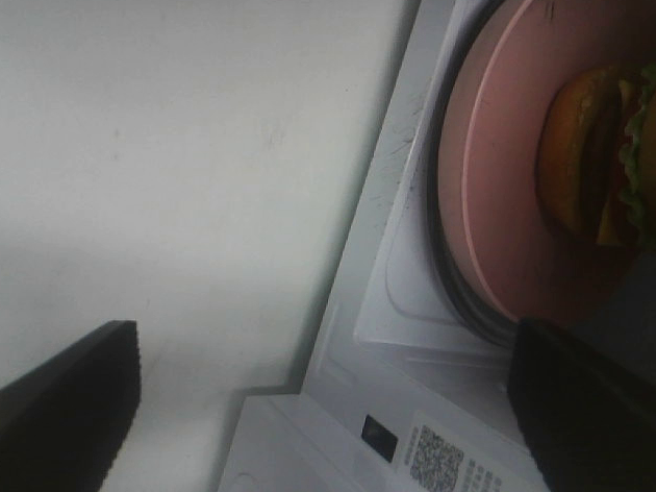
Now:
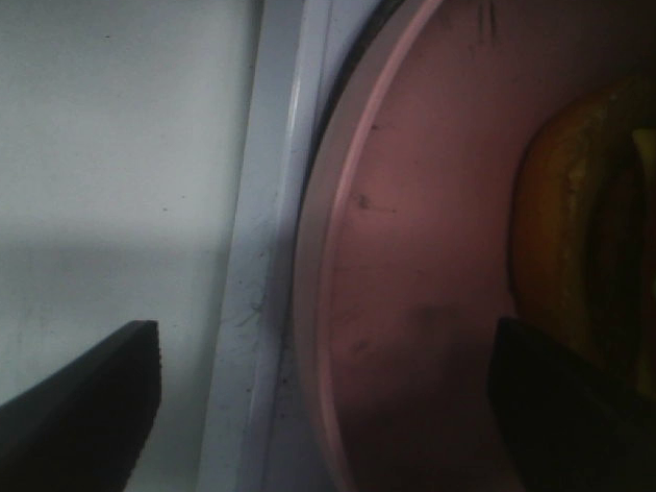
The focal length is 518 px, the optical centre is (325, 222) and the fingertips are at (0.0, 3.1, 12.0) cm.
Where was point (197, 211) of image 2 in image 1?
[362, 96]
